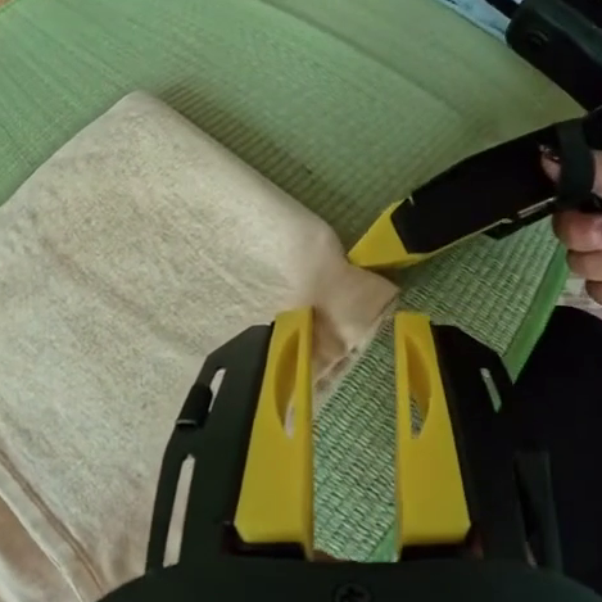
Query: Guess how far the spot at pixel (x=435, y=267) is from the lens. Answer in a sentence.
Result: From the viewpoint of this photo, the spot at pixel (x=435, y=267) is 19.9cm away.
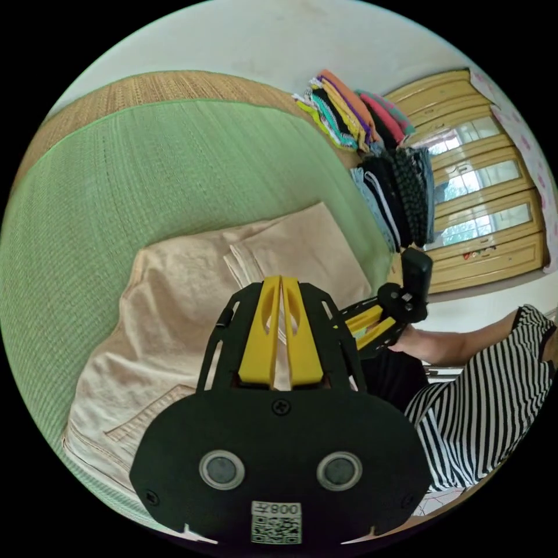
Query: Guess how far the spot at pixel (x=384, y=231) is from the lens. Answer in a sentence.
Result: From the viewpoint of this photo, the spot at pixel (x=384, y=231) is 53.3cm away.
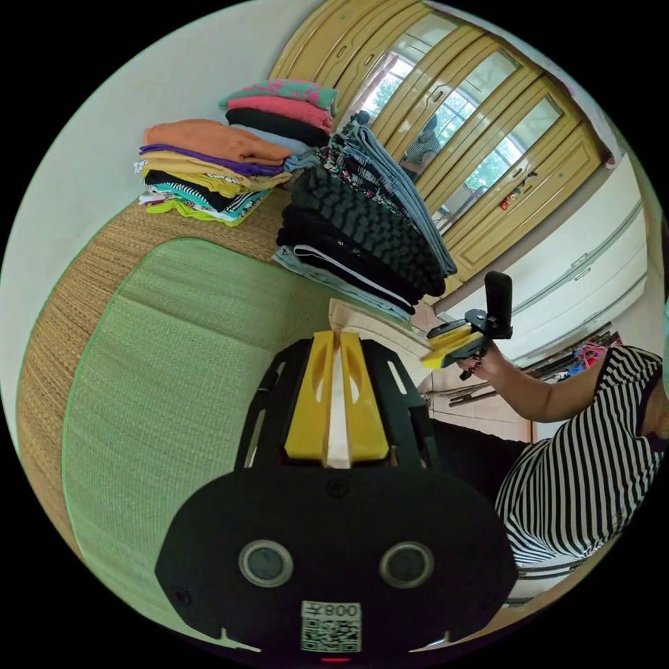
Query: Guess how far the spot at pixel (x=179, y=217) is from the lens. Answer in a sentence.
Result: From the viewpoint of this photo, the spot at pixel (x=179, y=217) is 32.6cm away.
